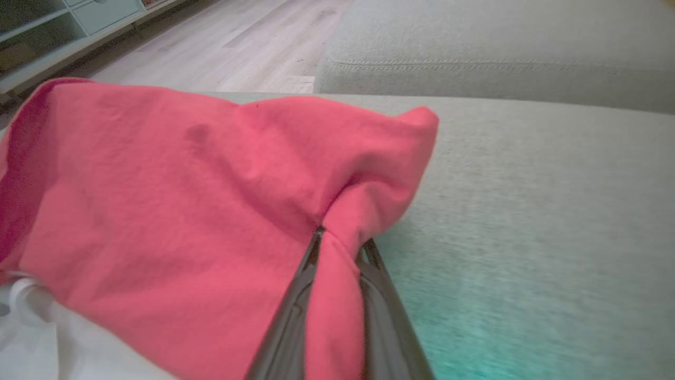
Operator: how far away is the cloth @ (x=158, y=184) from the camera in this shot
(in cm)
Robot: It's about 10.4 cm away.
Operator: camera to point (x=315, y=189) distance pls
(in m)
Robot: Somewhere near 0.094 m.
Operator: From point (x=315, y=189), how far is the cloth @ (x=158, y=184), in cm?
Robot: Best guess: 6.5 cm.
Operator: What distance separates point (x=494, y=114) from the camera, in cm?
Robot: Roughly 19.2 cm from the viewpoint.
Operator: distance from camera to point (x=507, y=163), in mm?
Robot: Estimated at 149 mm.
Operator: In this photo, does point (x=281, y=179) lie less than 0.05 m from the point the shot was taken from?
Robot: No.
